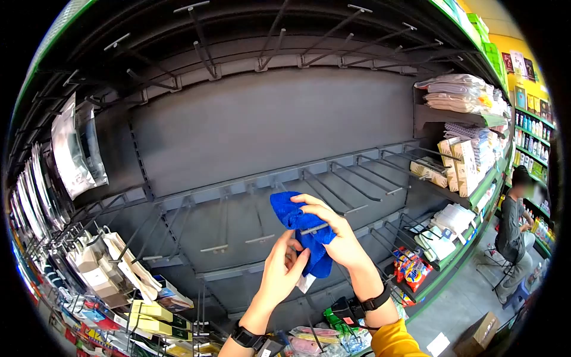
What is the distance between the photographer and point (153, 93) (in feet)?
0.965

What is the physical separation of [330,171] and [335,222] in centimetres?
25.0

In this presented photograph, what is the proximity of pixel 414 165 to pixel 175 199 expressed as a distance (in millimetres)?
821

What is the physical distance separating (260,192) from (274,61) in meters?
0.311

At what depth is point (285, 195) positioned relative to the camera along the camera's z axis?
28.8cm

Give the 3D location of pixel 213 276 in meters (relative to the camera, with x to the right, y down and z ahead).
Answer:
(-0.231, 0.321, 0.517)

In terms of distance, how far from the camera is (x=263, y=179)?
43.8 centimetres

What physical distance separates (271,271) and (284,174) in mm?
243

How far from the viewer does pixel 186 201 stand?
1.319 feet

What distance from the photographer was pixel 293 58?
0.345m

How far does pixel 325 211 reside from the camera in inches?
9.77

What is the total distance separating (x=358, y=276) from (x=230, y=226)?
1.152ft

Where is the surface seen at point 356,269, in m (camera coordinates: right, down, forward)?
(0.111, 0.136, 0.237)

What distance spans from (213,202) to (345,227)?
0.341 m

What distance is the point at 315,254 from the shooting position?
26.2 cm

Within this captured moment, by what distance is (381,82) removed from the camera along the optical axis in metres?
0.461

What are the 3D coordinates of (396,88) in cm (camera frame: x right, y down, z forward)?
(38.2, -31.0, 48.0)

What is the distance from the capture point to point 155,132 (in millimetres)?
363
